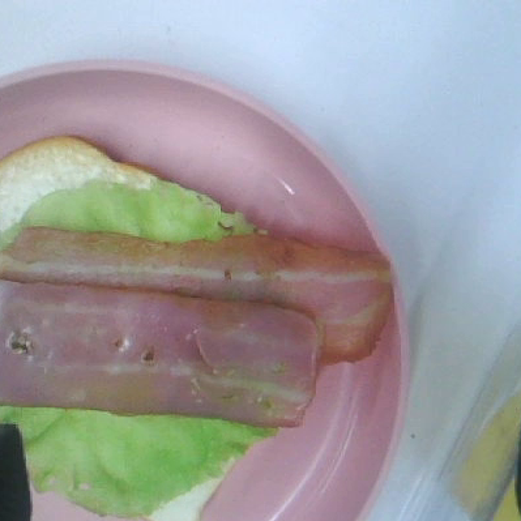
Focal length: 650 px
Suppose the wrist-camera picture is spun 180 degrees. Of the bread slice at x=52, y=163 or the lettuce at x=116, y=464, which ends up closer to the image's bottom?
the bread slice

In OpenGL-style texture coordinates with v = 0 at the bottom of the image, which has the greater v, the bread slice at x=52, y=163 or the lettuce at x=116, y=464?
the bread slice

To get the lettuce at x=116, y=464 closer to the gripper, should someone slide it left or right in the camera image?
right

